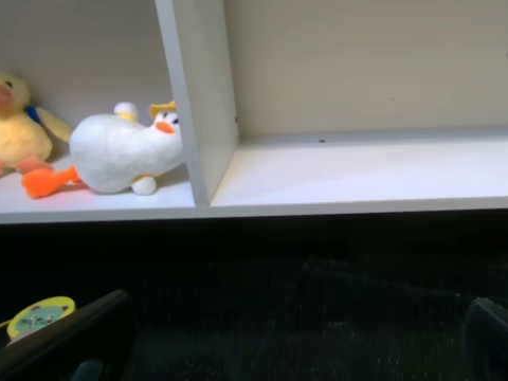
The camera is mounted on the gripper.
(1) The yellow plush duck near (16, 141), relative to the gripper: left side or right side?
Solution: left
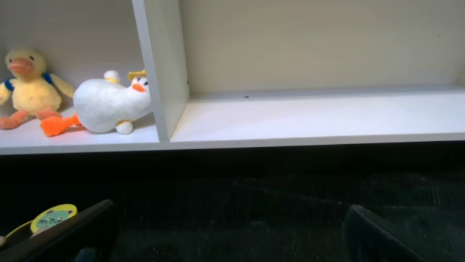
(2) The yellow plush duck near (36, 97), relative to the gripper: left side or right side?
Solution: left
